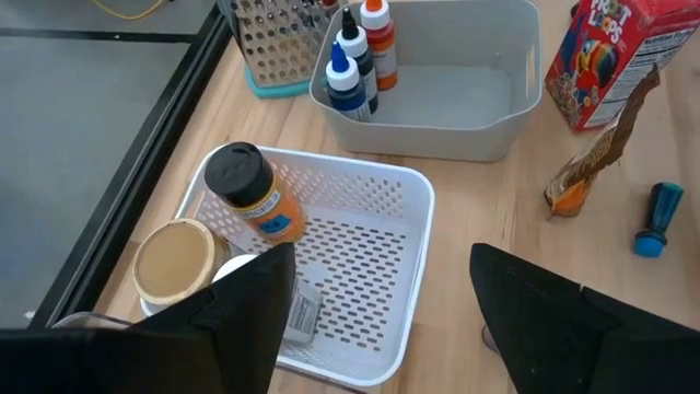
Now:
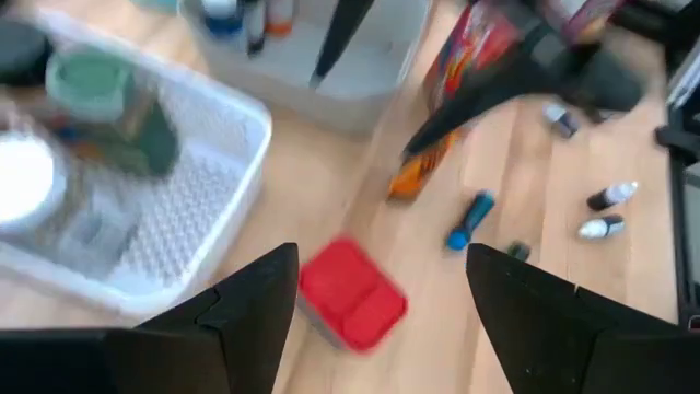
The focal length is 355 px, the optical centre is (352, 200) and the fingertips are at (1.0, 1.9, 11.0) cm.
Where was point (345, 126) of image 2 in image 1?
[482, 154]
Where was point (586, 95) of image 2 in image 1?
out of view
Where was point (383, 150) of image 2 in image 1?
[525, 168]
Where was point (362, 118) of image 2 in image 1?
[500, 143]
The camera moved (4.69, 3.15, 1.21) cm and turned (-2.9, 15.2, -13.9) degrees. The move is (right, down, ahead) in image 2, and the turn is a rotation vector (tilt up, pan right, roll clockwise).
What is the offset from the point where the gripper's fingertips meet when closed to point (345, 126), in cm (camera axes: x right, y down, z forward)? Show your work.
In image 1: (482, 154)
Lens distortion: small
Without the rotation = (482, 154) rotated by (2.9, -15.2, 13.9) degrees = (393, 159)
Shift in x = 393 - 345 = 48 px
Pixels from centre = 393 - 352 = 41 px
Depth = (focal length × move right - pixels from centre × move ahead) / shift = (355 × 4.69 - 41 × 1.21) / 48 = (1664.95 - 49.61) / 48 = 1615.34 / 48 = 33.7 cm
Right of the camera = (x - centre x) × depth / focal length = (345 - 352) × 33.7 / 355 = -0.7 cm
Down from the camera = (y - centre y) × depth / focal length = (126 - 200) × 33.7 / 355 = -7.0 cm
From the fingertips = (right, down, depth) - fingertips = (-0.7, -7.0, 33.7) - (1.0, 1.9, 11.0) = (-1.7, -8.9, 22.7) cm
Between the fingers? no
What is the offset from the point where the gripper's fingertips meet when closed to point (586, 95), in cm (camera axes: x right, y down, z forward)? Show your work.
In image 1: out of view, so can't triangulate
Depth ≈ 16.1 cm
Right of the camera = (x - centre x) × depth / focal length = (586 - 352) × 16.1 / 355 = 10.6 cm
Down from the camera = (y - centre y) × depth / focal length = (95 - 200) × 16.1 / 355 = -4.8 cm
From the fingertips = (right, down, depth) - fingertips = (10.6, -4.8, 16.1) - (1.0, 1.9, 11.0) = (9.6, -6.7, 5.1) cm
Between the fingers? no
